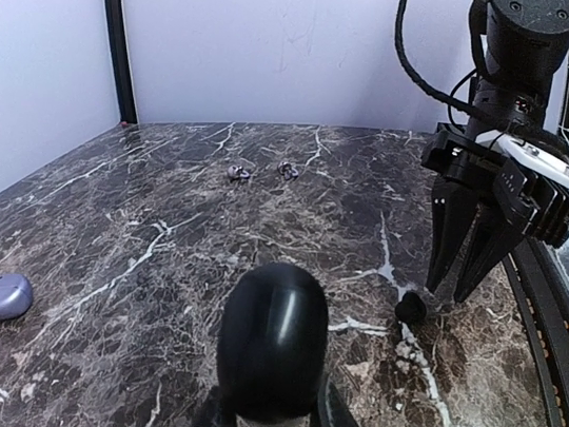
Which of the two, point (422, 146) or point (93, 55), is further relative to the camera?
point (93, 55)

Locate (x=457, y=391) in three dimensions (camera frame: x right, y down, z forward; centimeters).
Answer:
(10.7, 10.9, 18.7)

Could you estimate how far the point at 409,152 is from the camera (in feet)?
1.744

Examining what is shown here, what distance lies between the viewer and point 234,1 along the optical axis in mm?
651

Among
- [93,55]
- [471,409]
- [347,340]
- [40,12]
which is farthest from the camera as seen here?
[93,55]

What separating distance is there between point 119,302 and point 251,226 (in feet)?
0.497

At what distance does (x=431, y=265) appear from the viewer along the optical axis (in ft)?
0.777

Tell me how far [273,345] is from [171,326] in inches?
8.02

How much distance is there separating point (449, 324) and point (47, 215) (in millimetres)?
460

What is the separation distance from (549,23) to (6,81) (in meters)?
0.728

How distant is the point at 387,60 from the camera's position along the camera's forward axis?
63.8cm

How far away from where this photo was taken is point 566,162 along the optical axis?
0.465ft

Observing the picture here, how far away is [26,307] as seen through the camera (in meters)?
0.245

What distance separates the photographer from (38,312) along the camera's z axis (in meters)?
0.248

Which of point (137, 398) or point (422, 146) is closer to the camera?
point (137, 398)

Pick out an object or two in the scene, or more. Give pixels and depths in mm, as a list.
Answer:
- purple case [1,296]: 228 mm
- black case [272,338]: 67 mm

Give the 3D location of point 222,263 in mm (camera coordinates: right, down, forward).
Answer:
(-54, 43, 311)

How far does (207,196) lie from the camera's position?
424 mm
